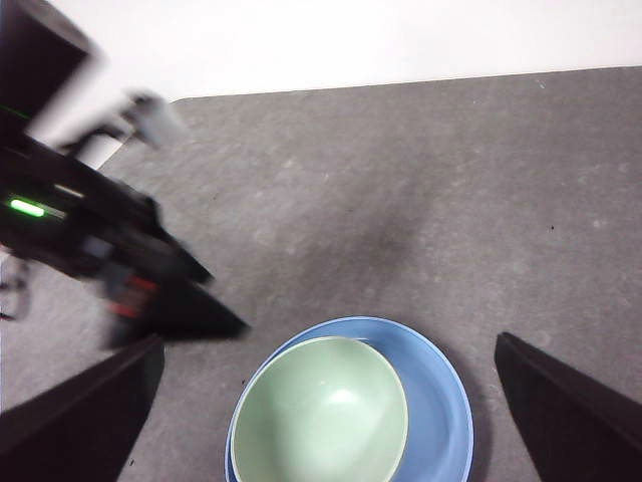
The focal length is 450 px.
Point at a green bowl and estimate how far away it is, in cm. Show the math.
Position in the image: (322, 416)
Edge pixels: (237, 409), (406, 409)
Apparent size = 406 - 237 = 169 px
True size ~ 13.2 cm
Depth = focal length * true size / apparent size = 450 * 13.2 / 169 = 35.1 cm
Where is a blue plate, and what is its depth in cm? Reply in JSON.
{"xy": [437, 456], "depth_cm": 34.3}
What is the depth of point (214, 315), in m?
0.285
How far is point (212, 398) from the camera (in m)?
0.441
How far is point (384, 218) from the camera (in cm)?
53.8
